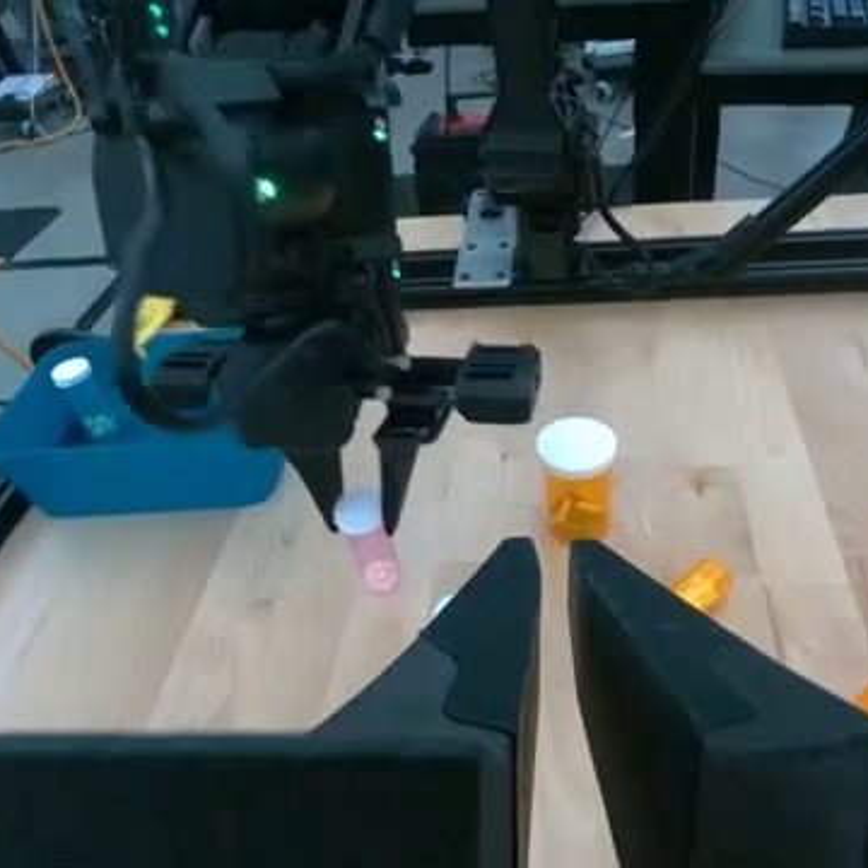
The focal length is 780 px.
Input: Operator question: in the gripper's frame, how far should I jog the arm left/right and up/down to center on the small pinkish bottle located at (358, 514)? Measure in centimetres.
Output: In the gripper's own frame, pointing the fingers straight at the small pinkish bottle located at (358, 514) calls for a shift of 7.5 cm left and 11.5 cm down.
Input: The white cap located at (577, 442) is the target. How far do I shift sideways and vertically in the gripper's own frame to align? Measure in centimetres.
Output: To line the gripper up with the white cap located at (577, 442) in its own frame, it should move 4.2 cm right and 9.6 cm down.
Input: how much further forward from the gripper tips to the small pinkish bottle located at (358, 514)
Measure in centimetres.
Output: 26.3 cm from the fingertips.
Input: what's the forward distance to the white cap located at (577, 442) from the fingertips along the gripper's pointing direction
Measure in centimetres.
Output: About 31.9 cm, forward only.
